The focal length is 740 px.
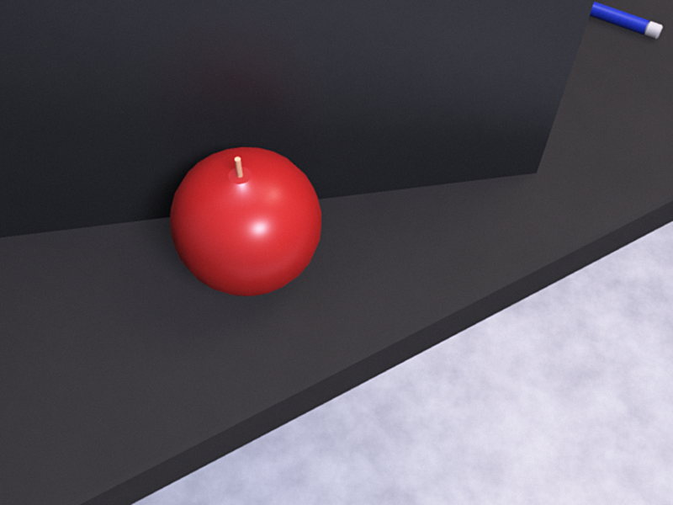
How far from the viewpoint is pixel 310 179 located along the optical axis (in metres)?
0.38

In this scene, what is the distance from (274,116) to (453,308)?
0.406ft

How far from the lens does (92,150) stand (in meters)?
0.34

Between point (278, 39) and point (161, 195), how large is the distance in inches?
4.28

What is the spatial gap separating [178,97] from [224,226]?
62 mm

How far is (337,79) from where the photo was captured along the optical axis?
329 mm

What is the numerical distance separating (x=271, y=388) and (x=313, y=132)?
0.397 ft

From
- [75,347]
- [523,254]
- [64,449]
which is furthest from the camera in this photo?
[523,254]

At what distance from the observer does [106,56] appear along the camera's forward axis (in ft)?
0.98

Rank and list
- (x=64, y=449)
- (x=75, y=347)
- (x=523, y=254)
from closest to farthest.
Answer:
(x=64, y=449)
(x=75, y=347)
(x=523, y=254)

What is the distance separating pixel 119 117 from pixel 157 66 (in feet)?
0.11

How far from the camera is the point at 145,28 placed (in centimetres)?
29.2

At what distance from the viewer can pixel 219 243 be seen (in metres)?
0.31

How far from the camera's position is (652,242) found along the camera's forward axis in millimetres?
1262

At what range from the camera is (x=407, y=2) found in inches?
11.89

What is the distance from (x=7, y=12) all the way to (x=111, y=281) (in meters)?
0.14

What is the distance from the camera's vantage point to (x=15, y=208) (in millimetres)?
361

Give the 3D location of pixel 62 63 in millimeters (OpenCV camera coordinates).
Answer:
(-110, -76, 299)

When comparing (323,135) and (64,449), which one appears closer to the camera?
(64,449)

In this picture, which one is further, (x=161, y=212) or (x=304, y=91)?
(x=161, y=212)

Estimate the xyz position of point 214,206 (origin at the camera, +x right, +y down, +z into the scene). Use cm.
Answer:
(-5.1, -1.9, 31.2)

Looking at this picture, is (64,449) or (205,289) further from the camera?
(205,289)

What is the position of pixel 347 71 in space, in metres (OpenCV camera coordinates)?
(0.005, -0.079, 0.326)
